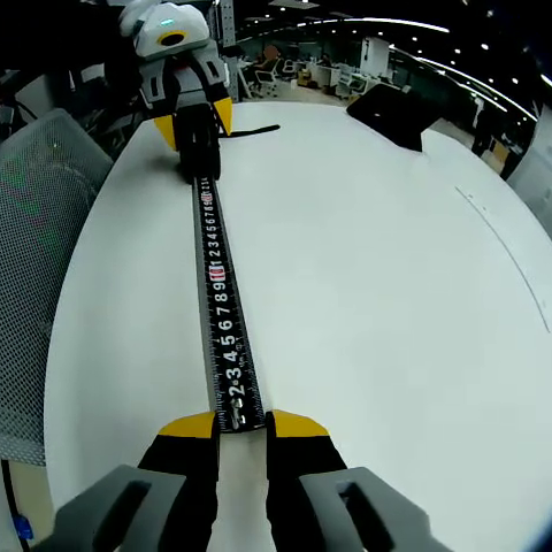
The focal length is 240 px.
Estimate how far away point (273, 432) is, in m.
0.085
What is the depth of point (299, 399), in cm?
13.0
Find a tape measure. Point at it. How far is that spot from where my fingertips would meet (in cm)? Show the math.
Where the fingertips would meet: pixel (250, 402), depth: about 12.5 cm
Tape measure: pixel (239, 413), depth: about 11.2 cm
Ahead = object depth - fingertip depth = 11.2 - 12.5 = -1.3 cm
Right of the fingertips: about -0.6 cm
Down from the fingertips: about 0.0 cm
Total distance = sqrt(ahead^2 + right^2 + down^2) = sqrt((-1.3)^2 + (-0.6)^2 + 0.0^2) = 1.4 cm
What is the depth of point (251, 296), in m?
0.169
